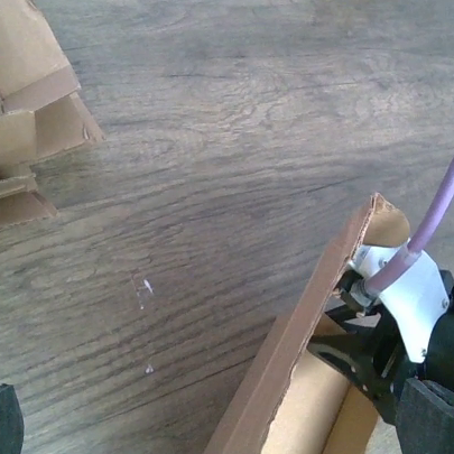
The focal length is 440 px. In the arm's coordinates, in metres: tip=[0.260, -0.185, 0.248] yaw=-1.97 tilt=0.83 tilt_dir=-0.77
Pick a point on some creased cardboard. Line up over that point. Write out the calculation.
Creased cardboard: at (21, 207)
Where the gripper would land: (84, 400)
Error right in the image ≈ -0.054 m
Error up in the image ≈ 0.121 m
Image right, in the arm's axes = (cos(yaw), sin(yaw)) = (cos(-1.97), sin(-1.97)) = (-0.389, -0.921)
Image up, in the arm's axes = (-sin(yaw), cos(yaw)) = (0.921, -0.389)
Move = error right × image right + error up × image up = -0.054 × (-0.389, -0.921) + 0.121 × (0.921, -0.389) = (0.132, 0.003) m
New position = tip + move = (0.260, -0.185) + (0.132, 0.003) = (0.392, -0.182) m
Length of the move = √(0.132² + 0.003²) = 0.132 m
Lined up before moving (within 0.02 m)? 0.132 ≥ 0.02, so no
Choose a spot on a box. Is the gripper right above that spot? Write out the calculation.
Box: at (284, 452)
Where the gripper would land: (84, 400)
Error right in the image ≈ 0.158 m
Error up in the image ≈ -0.041 m
Image right, in the arm's axes = (cos(yaw), sin(yaw)) = (cos(-1.97), sin(-1.97)) = (-0.389, -0.921)
Image up, in the arm's axes = (-sin(yaw), cos(yaw)) = (0.921, -0.389)
Move = error right × image right + error up × image up = 0.158 × (-0.389, -0.921) + (-0.041) × (0.921, -0.389) = (-0.099, -0.130) m
New position = tip + move = (0.260, -0.185) + (-0.099, -0.130) = (0.161, -0.315) m
Length of the move = √((-0.099)² + (-0.130)²) = 0.163 m
Lined up (within 0.02 m)? 0.163 ≥ 0.02, so no
